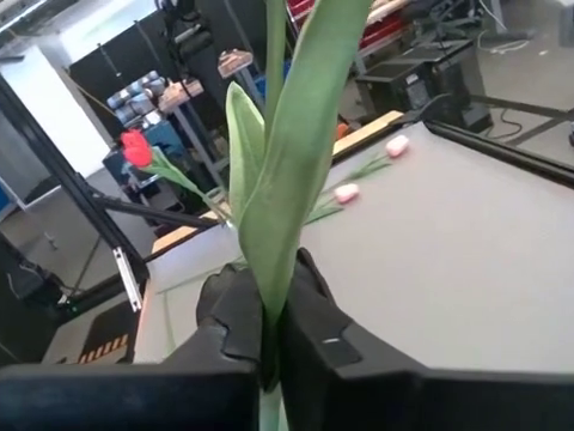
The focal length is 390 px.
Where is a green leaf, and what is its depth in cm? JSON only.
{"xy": [303, 132], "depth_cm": 7.7}
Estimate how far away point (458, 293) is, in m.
0.46
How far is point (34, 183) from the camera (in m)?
4.42
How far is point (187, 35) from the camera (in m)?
0.71
